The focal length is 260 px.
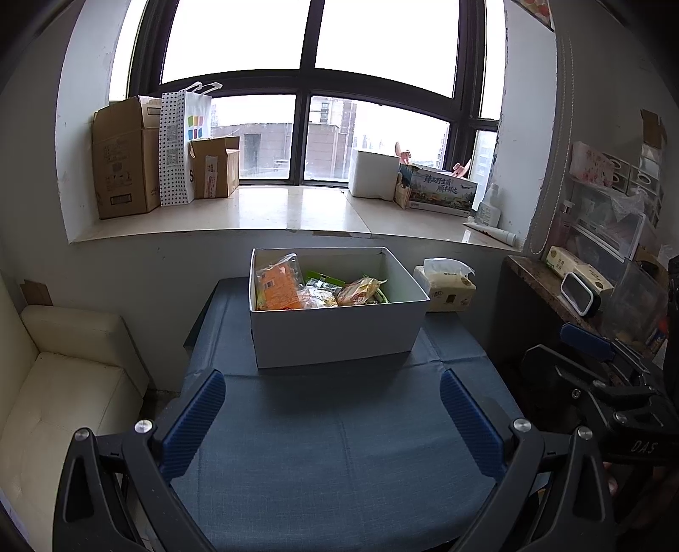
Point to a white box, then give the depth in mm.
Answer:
[335,327], 391 mm

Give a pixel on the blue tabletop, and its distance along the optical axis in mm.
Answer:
(340, 446), 309 mm

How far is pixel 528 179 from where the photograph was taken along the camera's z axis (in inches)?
24.74

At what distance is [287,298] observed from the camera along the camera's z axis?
41.9cm

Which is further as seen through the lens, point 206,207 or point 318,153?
point 318,153

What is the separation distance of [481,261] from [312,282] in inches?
20.92

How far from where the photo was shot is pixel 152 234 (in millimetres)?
521

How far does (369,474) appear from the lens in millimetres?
276

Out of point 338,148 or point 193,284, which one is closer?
point 193,284

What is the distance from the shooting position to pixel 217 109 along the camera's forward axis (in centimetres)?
80.0

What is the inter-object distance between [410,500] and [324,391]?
21.1 centimetres

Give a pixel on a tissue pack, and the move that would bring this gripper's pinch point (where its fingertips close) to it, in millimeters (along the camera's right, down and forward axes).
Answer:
(450,287), offset (261, -51, 420)

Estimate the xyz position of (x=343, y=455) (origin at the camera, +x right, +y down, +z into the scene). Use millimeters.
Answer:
(11, 213, 298)

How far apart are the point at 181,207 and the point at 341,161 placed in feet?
2.267

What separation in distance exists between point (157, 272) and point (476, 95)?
4.633ft

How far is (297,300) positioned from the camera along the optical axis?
0.415 meters

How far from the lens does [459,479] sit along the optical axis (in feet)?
0.864

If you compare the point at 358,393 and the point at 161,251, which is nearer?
the point at 358,393

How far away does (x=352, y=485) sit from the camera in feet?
0.859

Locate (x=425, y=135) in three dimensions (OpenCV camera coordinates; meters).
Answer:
(0.416, -0.733, 0.994)
